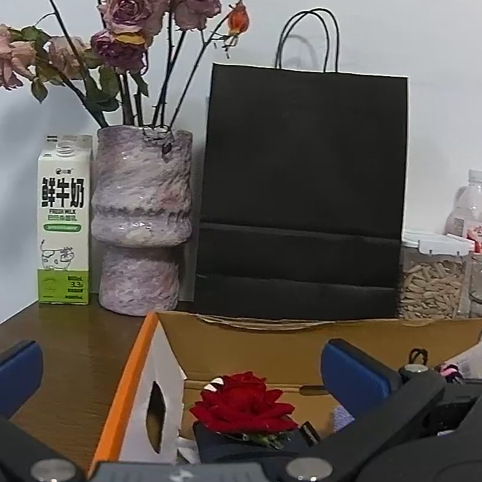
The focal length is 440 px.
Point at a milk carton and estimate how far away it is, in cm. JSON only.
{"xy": [64, 169], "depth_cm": 56.8}
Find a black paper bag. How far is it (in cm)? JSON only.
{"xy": [301, 206], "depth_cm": 51.8}
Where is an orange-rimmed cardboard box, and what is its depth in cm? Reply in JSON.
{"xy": [181, 351], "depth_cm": 36.9}
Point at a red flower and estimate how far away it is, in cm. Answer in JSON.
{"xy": [239, 404], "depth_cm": 22.5}
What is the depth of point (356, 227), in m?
0.506
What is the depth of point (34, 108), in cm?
66.5
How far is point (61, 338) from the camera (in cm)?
47.6
